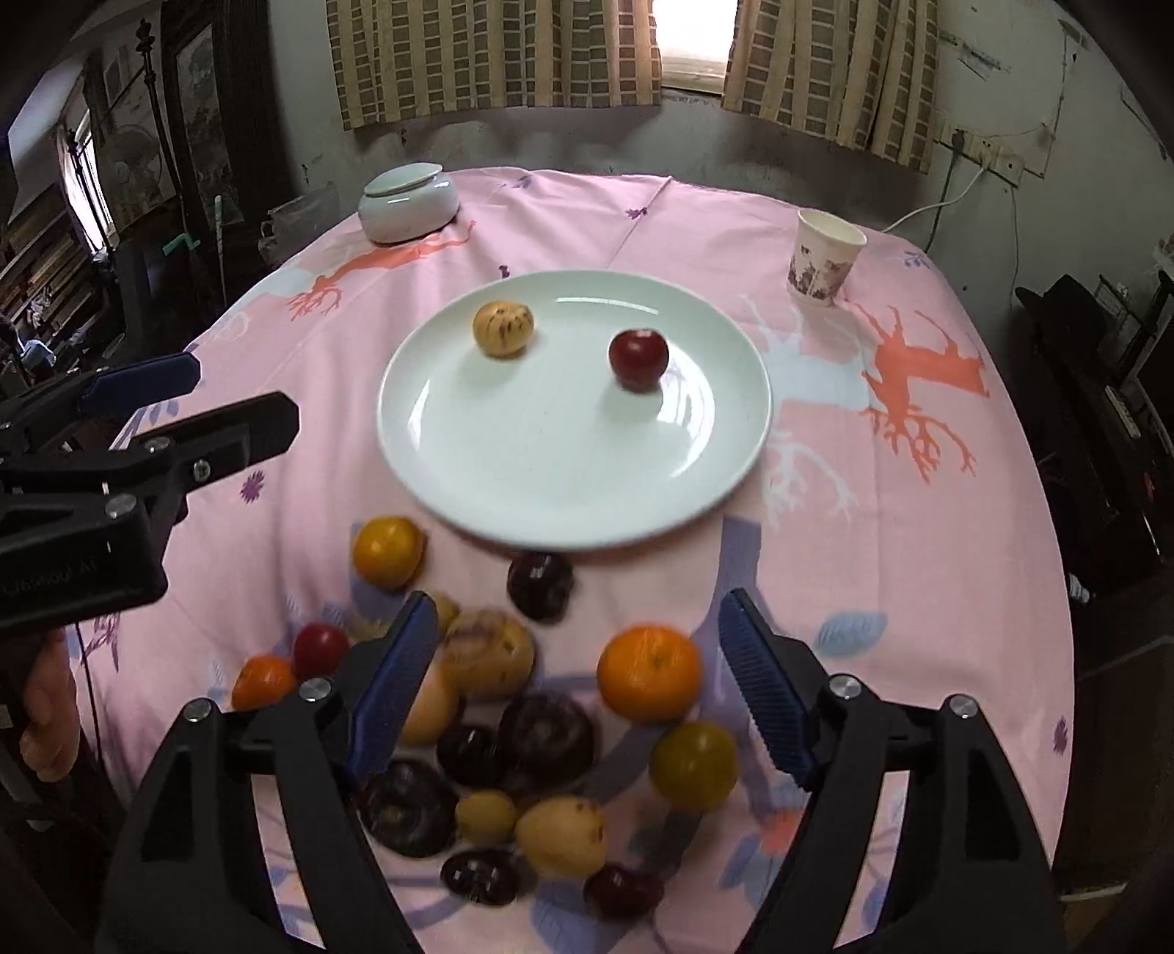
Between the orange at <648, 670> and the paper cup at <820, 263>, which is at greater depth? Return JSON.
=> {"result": "paper cup"}
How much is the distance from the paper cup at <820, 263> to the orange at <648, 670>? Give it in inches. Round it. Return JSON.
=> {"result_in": 15}
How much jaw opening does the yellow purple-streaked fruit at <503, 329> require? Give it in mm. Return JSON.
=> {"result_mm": 45}
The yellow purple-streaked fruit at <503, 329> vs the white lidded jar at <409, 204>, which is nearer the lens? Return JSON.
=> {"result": "yellow purple-streaked fruit"}
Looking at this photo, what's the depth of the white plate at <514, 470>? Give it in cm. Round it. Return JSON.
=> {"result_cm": 27}
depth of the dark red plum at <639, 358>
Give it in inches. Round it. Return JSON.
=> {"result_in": 11}
